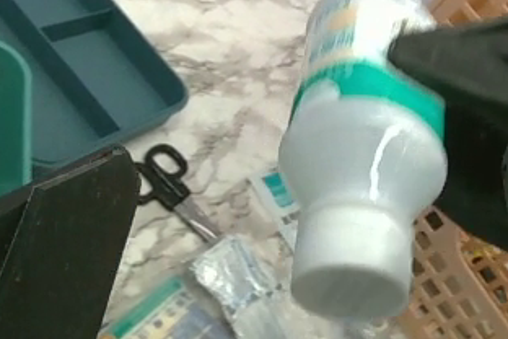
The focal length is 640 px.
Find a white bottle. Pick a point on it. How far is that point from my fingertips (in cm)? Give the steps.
Where the fingertips would meet: at (318, 156), depth: about 14.9 cm
White bottle: at (363, 162), depth: about 15.9 cm
Forward = object depth - fingertip depth = 15.9 - 14.9 = 1.0 cm
Right of the fingertips: about 1.1 cm
Down from the fingertips: about 0.3 cm
Straight-line distance = sqrt(forward^2 + right^2 + down^2) = sqrt(1.0^2 + 1.1^2 + 0.3^2) = 1.5 cm
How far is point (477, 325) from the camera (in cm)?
49.2
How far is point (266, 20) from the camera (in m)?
0.710
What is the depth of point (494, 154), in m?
0.224
